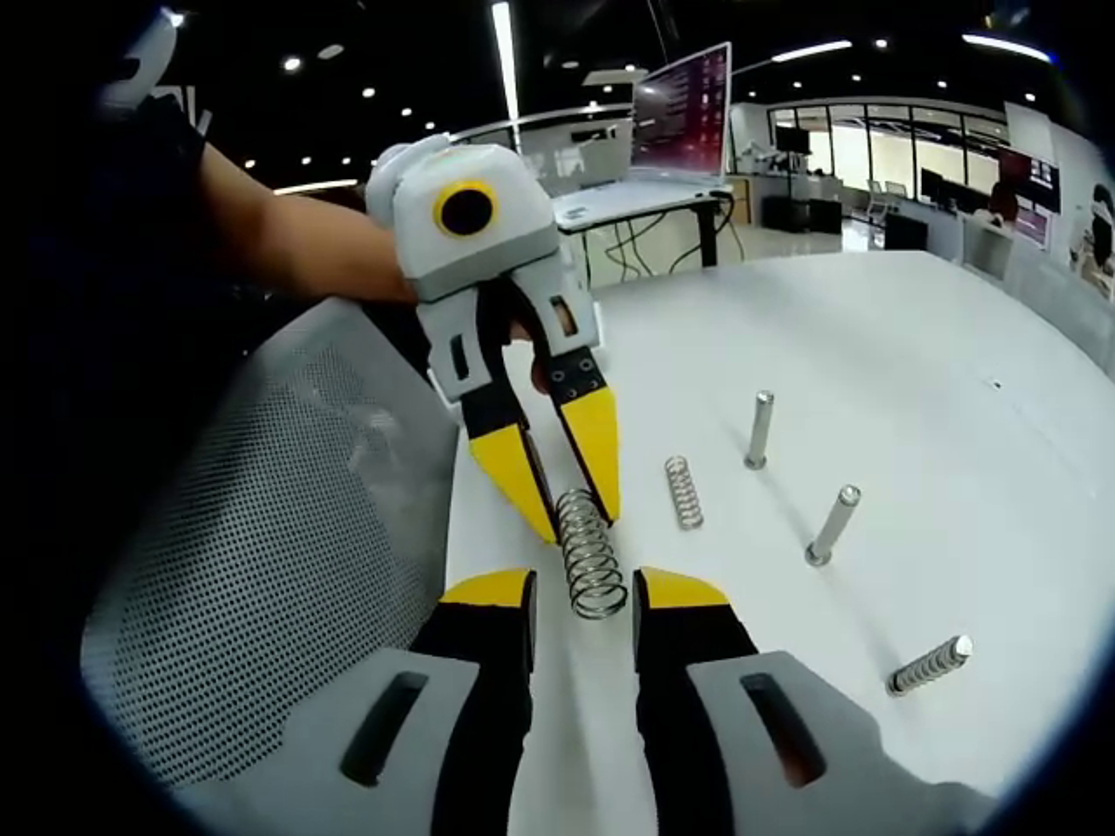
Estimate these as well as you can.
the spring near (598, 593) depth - 0.105 m.
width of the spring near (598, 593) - 0.016 m.
